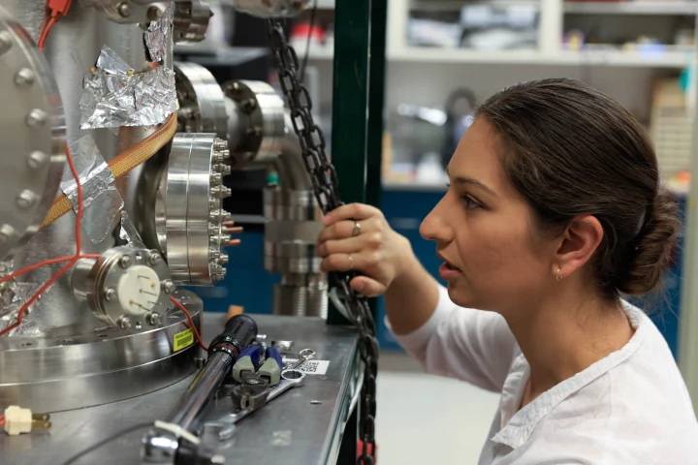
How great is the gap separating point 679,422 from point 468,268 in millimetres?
311

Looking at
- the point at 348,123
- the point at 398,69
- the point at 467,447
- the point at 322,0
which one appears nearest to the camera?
the point at 348,123

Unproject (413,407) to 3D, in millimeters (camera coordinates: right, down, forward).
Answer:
(279, 757, 3598)

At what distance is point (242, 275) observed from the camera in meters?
3.98

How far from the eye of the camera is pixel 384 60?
57.6 inches

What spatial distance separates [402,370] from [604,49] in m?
1.89

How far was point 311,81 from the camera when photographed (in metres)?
4.05

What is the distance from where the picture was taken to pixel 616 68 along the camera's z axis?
451 centimetres

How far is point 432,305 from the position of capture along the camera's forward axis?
55.9 inches

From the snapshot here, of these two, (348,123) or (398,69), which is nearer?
(348,123)

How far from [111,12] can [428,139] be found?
3738 millimetres

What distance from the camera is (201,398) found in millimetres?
753

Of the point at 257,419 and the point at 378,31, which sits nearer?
the point at 257,419

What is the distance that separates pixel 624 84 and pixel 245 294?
2.33 m

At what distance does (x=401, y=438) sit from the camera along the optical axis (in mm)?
3219

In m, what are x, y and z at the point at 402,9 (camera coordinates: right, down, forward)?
(0.27, -1.11, 4.13)

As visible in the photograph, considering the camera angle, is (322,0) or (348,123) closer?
(348,123)

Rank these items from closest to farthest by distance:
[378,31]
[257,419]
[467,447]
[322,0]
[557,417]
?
[257,419]
[557,417]
[378,31]
[467,447]
[322,0]

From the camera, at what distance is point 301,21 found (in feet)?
14.4

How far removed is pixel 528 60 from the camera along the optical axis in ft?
13.4

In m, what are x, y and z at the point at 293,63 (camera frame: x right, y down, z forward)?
(-0.07, -0.23, 1.11)

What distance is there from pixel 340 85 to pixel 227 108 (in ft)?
0.56

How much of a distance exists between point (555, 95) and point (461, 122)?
10.8ft
